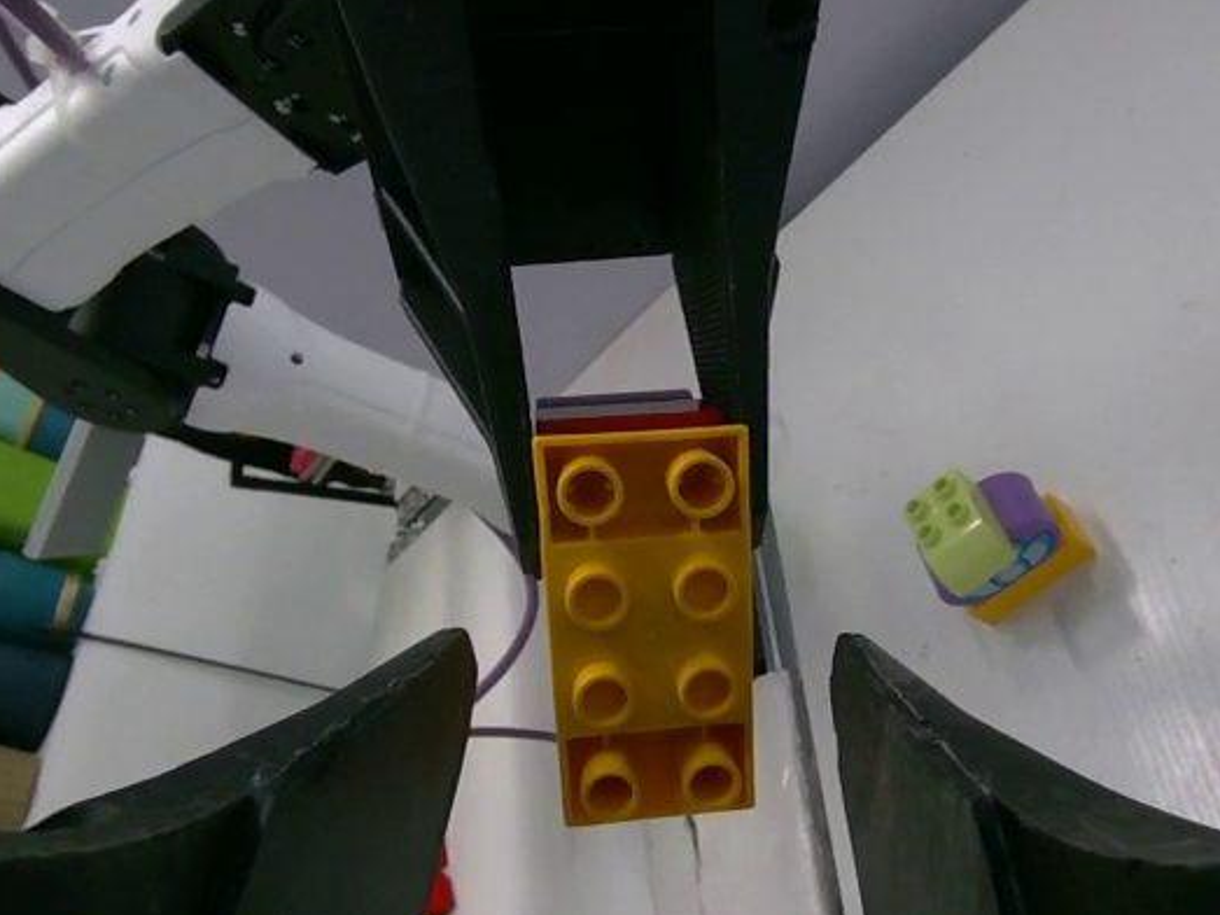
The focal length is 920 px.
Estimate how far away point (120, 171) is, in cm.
31.0
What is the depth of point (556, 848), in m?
0.683
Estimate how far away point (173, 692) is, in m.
2.133
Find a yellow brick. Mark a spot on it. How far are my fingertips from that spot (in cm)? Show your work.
Where the fingertips would meet: pixel (650, 646), depth ~ 14.9 cm
Yellow brick: pixel (644, 633), depth ~ 14.0 cm
Forward = object depth - fingertip depth = 14.0 - 14.9 = -0.9 cm
Right of the fingertips ~ -0.1 cm
Down from the fingertips ~ -0.3 cm
Total distance = sqrt(forward**2 + right**2 + down**2) = sqrt((-0.9)**2 + (-0.1)**2 + (-0.3)**2) = 1.0 cm
